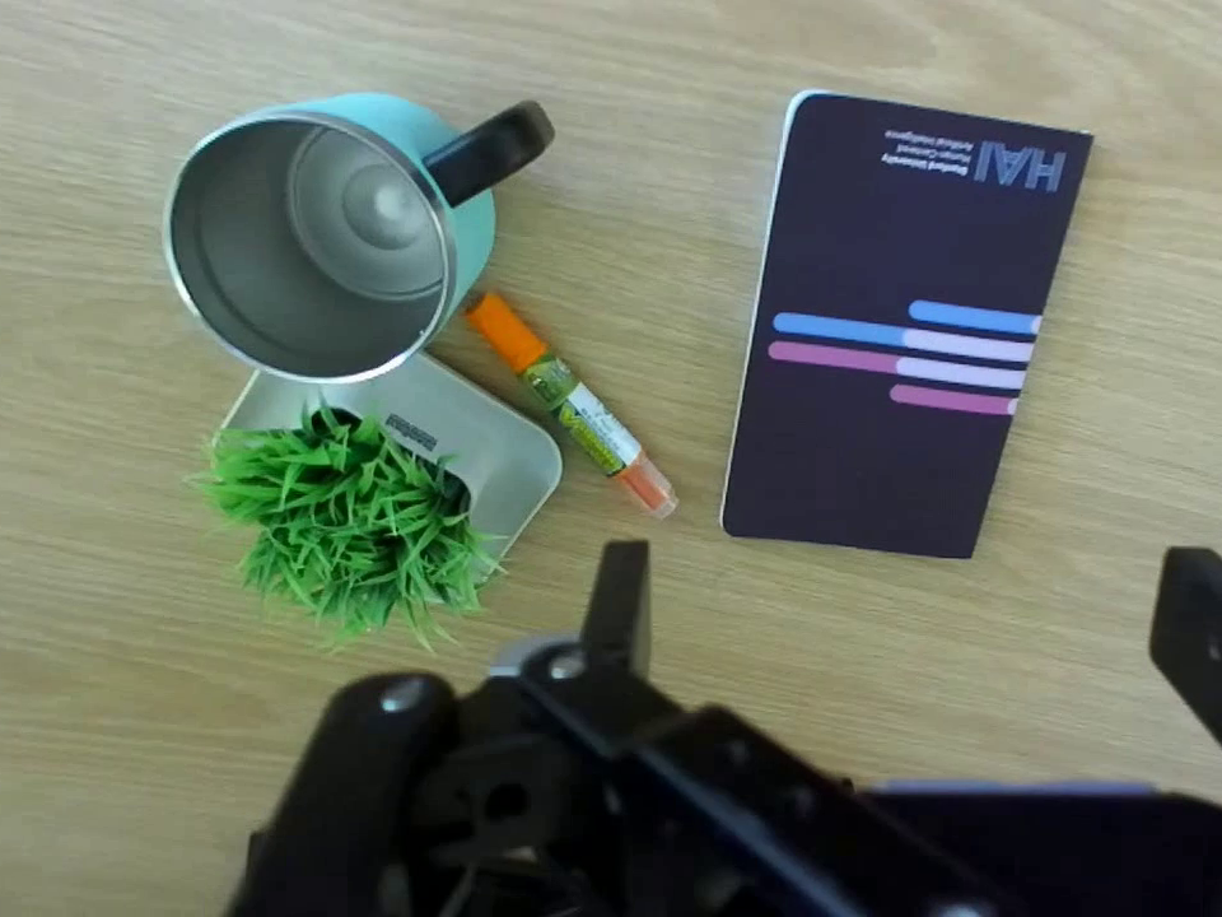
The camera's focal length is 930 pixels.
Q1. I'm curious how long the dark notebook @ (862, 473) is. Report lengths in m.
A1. 0.205

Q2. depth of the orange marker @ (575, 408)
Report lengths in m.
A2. 0.417

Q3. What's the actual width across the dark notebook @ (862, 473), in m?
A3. 0.131

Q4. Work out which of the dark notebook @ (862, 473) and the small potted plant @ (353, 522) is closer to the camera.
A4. small potted plant

